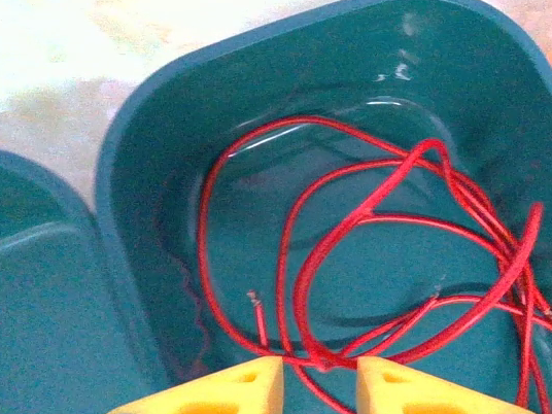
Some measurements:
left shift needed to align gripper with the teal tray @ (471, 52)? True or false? False.
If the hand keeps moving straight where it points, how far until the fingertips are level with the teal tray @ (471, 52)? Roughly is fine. Approx. 0.10 meters.
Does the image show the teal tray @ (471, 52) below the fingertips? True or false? False.
